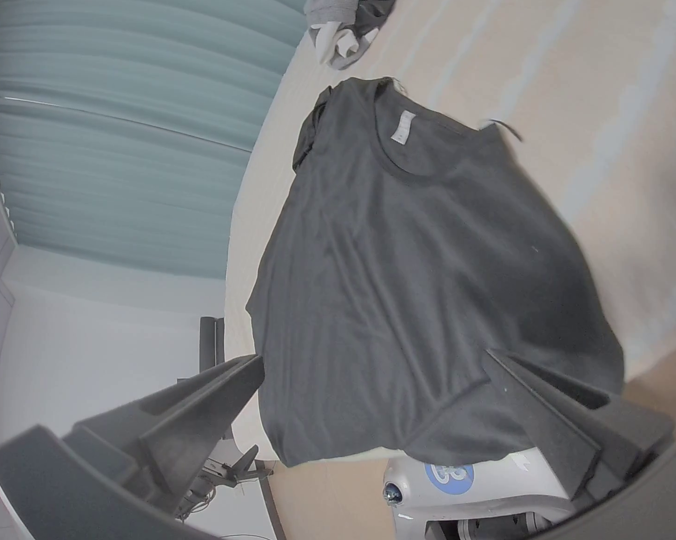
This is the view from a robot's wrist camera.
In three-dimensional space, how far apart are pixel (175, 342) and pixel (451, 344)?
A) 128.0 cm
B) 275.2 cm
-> B) 275.2 cm
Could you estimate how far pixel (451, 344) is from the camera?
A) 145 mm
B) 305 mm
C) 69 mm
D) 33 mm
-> A) 145 mm
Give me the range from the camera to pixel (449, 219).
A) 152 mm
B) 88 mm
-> A) 152 mm
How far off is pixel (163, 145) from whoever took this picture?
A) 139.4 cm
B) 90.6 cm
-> A) 139.4 cm
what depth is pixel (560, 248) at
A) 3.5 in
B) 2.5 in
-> A) 3.5 in
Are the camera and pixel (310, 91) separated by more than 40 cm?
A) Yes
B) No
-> A) Yes
